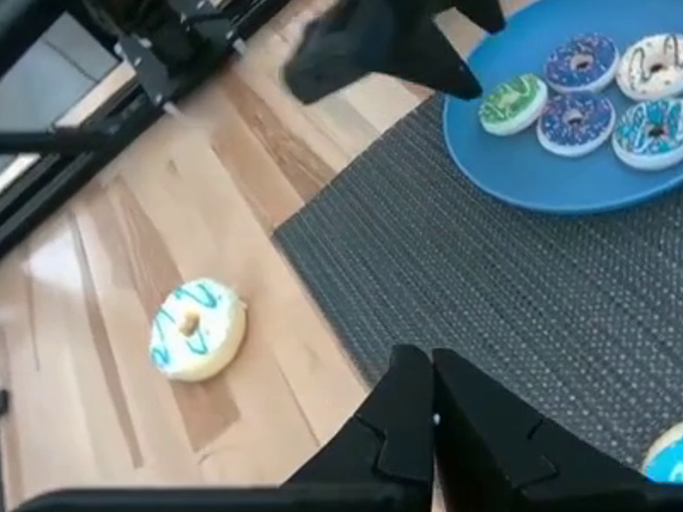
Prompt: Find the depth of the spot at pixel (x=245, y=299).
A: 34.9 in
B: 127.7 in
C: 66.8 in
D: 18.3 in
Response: D

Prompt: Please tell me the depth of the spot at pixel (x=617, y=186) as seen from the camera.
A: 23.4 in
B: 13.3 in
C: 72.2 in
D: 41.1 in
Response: B

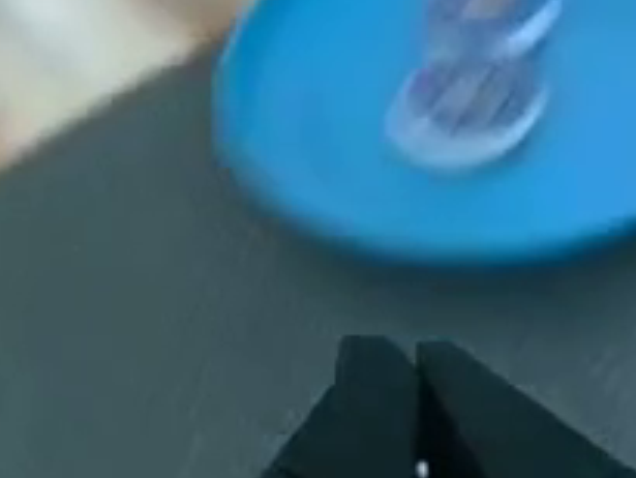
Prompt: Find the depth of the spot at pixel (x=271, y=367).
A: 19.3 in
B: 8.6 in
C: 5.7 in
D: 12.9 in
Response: D

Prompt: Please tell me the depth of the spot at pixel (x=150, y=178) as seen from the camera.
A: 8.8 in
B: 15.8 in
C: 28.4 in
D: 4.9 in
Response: B

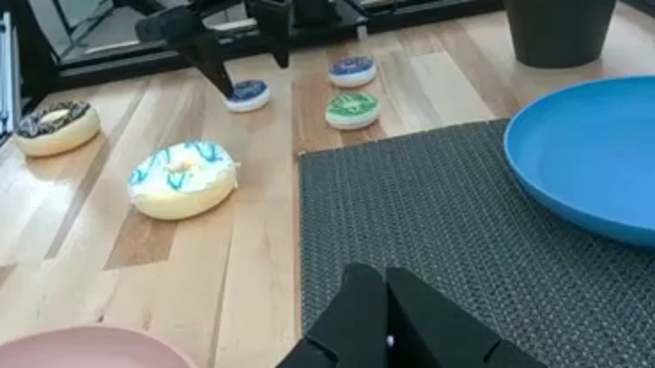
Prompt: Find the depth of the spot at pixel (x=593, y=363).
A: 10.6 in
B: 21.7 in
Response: A

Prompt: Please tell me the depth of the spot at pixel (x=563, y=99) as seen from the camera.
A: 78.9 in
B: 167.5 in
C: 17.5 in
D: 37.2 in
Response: C

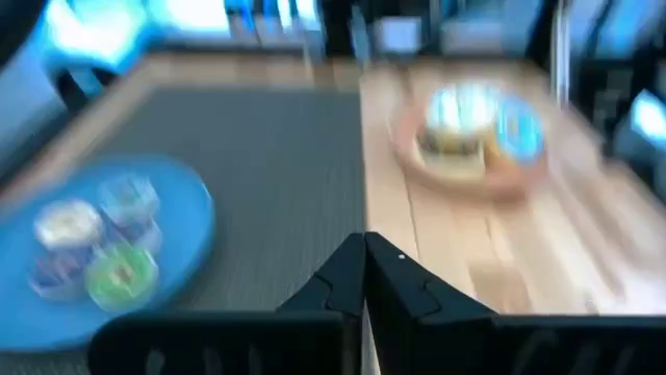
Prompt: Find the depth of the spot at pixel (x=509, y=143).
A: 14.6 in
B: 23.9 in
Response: A

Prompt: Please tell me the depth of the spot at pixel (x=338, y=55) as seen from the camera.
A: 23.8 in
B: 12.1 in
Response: A

